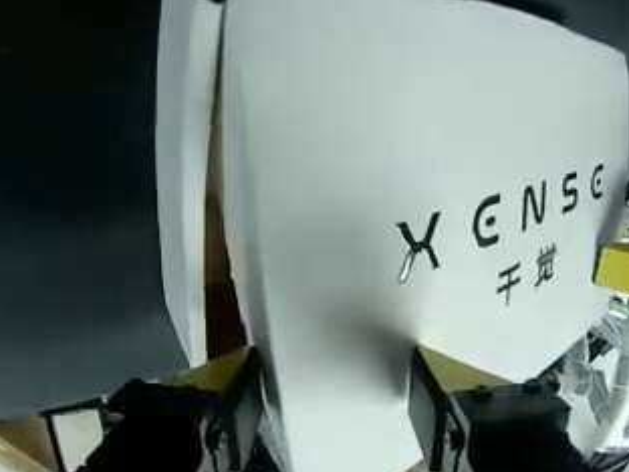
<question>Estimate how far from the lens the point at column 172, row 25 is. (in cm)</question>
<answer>Around 8.6cm.</answer>
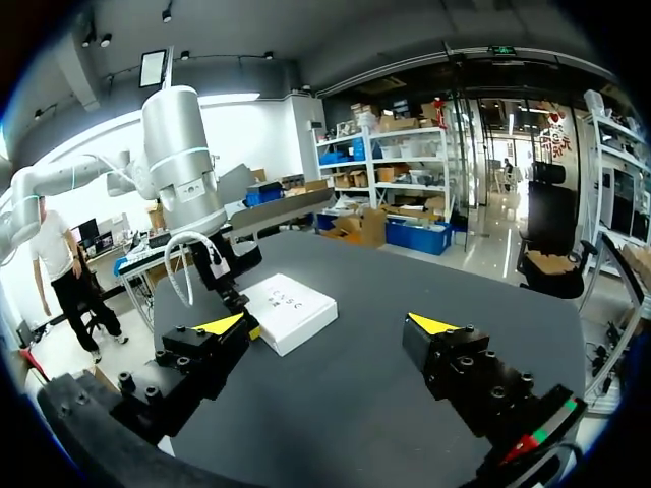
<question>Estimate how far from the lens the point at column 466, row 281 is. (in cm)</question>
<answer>Around 43.2cm.</answer>
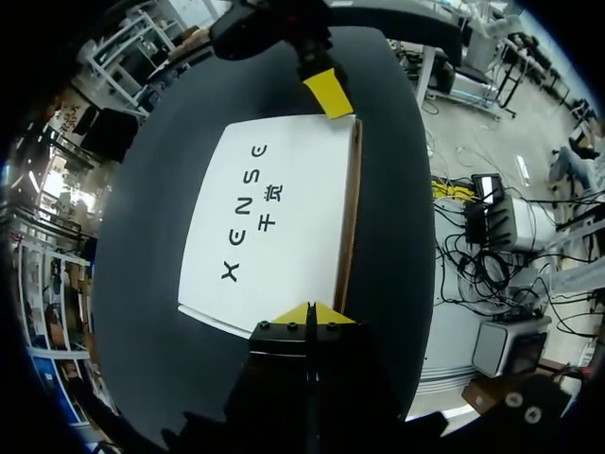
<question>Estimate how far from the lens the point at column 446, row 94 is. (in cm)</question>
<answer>Around 93.2cm.</answer>
